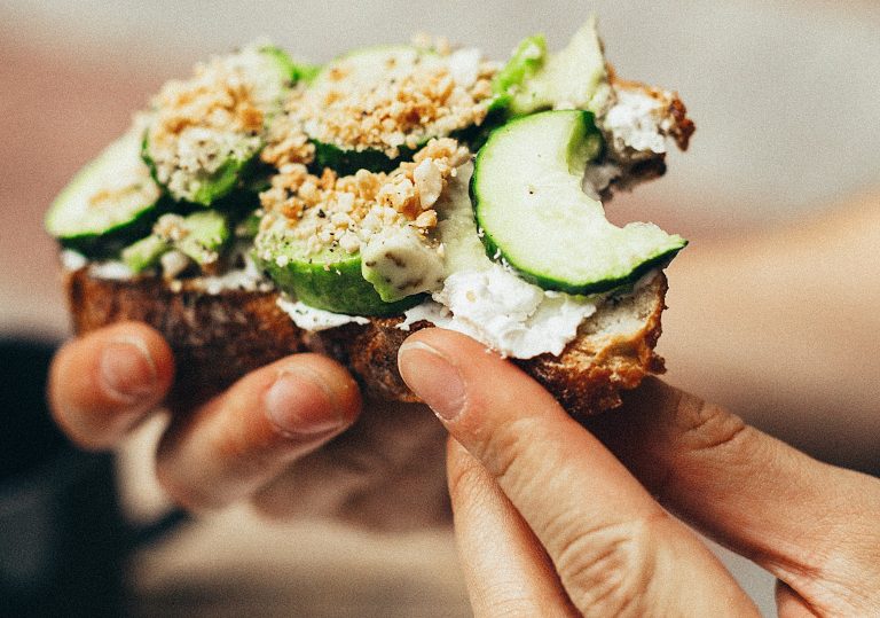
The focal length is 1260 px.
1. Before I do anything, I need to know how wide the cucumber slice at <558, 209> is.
37 millimeters.
